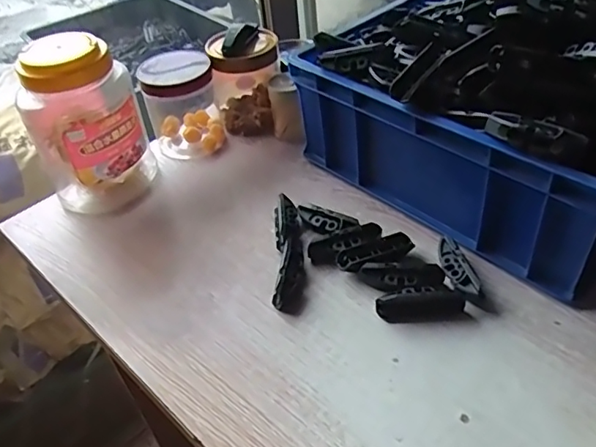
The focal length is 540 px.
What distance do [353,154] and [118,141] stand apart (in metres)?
0.243

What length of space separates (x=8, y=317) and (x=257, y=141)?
75.3 centimetres

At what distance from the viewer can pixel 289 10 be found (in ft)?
3.041

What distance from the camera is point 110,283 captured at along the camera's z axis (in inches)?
20.81

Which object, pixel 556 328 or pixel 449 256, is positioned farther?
pixel 449 256

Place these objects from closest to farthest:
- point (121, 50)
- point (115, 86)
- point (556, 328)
1. point (556, 328)
2. point (115, 86)
3. point (121, 50)

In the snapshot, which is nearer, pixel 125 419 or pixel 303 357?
pixel 303 357

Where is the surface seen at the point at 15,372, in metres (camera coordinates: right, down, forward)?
(-0.635, 0.335, 1.205)

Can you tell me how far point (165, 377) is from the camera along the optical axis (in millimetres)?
424

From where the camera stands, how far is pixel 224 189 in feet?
2.056

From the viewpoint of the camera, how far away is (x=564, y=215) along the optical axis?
396mm

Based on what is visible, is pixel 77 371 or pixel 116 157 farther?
pixel 77 371

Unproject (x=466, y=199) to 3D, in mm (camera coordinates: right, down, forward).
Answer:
(146, -21, 463)

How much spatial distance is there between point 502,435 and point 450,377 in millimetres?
54

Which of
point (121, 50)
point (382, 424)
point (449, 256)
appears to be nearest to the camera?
point (382, 424)

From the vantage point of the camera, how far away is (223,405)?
1.327 ft

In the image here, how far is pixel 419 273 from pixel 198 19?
4.563 ft

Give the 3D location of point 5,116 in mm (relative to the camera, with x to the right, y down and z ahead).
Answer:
(-571, -208, 1045)

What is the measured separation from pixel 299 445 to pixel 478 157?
0.836ft

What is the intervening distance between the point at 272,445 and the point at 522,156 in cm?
27.3

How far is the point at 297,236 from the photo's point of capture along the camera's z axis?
520mm

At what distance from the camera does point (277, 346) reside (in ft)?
1.445

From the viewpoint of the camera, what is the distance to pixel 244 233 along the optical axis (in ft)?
1.806
